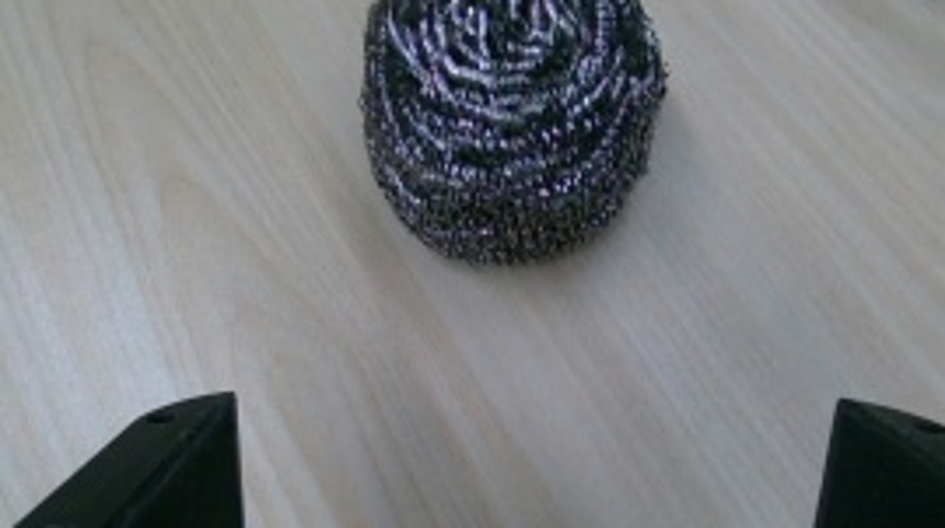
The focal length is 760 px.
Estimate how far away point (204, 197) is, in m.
0.17
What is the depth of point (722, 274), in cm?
16.3
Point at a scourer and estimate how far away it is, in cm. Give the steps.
Pixel: (512, 103)
Edge pixels: (365, 111), (656, 111)
Span in pixels = 656 - 365 = 291 px
Physical span ≈ 5.3 cm
Distance = focal length * physical span / span in pixels = 760 * 5.3 / 291 = 13.8 cm
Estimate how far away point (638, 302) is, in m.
0.16
